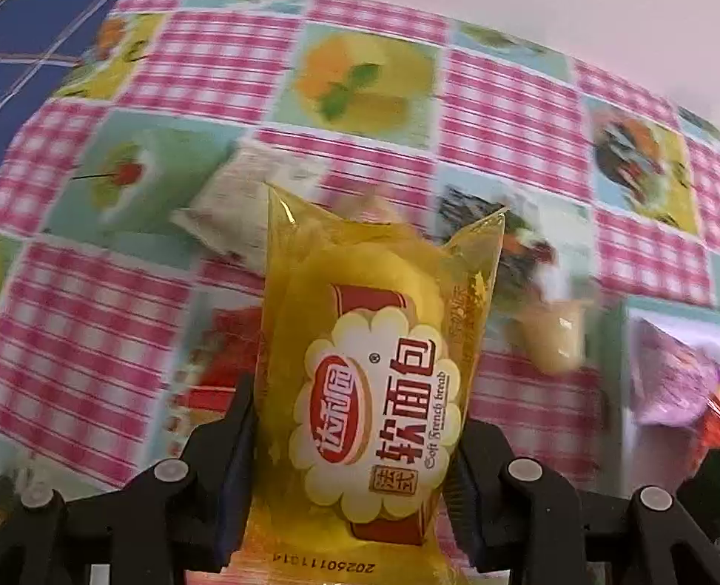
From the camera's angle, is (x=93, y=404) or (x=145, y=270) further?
(x=145, y=270)

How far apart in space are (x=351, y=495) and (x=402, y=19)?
0.380 m

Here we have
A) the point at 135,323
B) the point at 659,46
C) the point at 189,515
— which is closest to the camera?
the point at 189,515

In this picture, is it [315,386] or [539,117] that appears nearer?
[315,386]

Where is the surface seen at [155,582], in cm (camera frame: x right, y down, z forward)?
(-2.8, 4.1, 5.0)

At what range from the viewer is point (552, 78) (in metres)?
0.337

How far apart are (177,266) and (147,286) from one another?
2.1 cm

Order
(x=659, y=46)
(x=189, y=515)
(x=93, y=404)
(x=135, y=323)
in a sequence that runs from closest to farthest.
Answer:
(x=189, y=515), (x=93, y=404), (x=135, y=323), (x=659, y=46)

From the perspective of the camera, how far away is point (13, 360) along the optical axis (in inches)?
8.10

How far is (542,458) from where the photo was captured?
222 mm

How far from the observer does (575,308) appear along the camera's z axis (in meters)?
0.221

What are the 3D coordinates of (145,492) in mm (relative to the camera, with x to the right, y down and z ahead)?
(-37, 36, 68)

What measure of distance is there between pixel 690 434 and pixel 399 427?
250mm

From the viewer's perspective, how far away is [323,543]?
0.082 metres

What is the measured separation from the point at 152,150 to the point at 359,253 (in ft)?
0.805

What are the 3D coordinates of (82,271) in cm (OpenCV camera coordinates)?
(-16.4, -1.1, 23.3)

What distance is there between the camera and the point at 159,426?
0.683 ft

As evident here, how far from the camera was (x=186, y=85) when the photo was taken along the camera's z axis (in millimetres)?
300

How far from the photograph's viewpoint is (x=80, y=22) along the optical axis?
1.082 ft

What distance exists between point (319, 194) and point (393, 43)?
0.161 meters

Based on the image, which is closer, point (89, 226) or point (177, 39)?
point (89, 226)

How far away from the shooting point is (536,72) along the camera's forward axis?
33.6 cm

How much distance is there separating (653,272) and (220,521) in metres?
0.322
